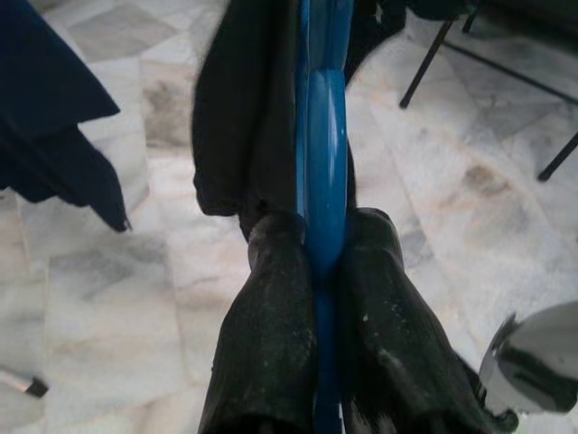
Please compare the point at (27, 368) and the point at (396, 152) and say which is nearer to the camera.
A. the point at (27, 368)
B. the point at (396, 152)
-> A.
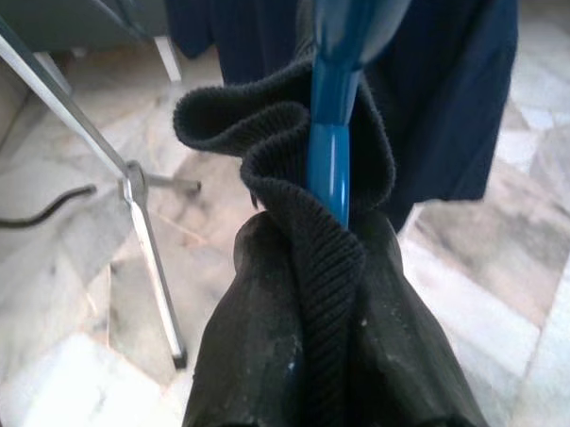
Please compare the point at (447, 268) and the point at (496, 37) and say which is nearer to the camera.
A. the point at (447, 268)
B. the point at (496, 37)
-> B.
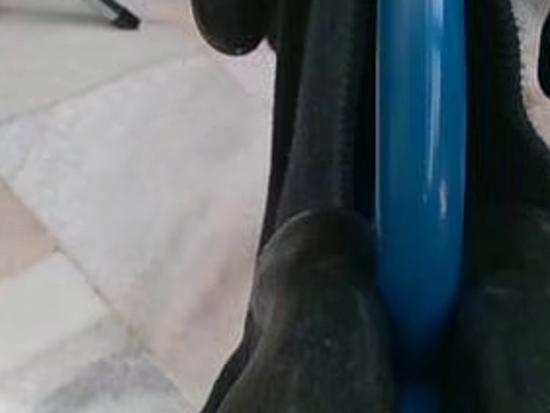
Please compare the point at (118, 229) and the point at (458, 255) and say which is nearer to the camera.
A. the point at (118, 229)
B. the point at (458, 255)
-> B.
